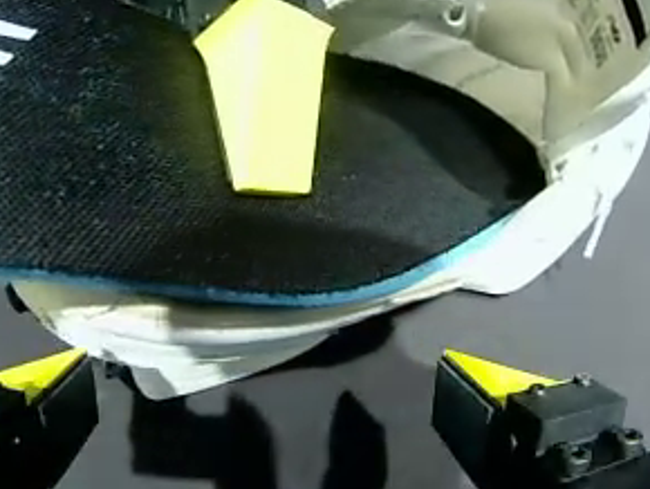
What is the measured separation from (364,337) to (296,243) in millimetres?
110

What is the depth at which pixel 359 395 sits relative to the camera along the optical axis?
7.36 inches

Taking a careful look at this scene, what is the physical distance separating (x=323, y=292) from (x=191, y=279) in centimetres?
2.8

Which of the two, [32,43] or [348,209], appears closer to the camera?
[32,43]

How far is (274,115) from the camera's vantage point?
9.0cm

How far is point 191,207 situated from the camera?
0.080 metres

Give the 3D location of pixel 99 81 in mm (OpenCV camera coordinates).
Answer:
(-39, -28, 73)

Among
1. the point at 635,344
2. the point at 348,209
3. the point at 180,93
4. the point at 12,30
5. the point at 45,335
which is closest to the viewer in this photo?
the point at 12,30

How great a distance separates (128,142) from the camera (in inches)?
2.92

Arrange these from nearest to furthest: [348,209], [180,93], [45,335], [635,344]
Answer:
[180,93] < [348,209] < [45,335] < [635,344]

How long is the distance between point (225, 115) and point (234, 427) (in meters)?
0.133

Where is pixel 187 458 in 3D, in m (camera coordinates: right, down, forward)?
(-0.053, 0.087, 0.171)

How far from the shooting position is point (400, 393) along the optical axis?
7.44 inches

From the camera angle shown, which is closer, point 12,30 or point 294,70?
point 12,30

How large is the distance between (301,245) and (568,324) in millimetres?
170

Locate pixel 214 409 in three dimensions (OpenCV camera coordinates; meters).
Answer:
(-0.043, 0.067, 0.178)

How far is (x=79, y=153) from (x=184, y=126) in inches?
0.89

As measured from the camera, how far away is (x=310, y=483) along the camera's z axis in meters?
0.174

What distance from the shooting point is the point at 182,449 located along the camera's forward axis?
172mm

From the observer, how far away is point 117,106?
7.4cm

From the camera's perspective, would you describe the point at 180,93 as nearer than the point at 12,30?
No

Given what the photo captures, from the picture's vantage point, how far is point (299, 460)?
0.177 metres

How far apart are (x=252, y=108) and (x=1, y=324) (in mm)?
168
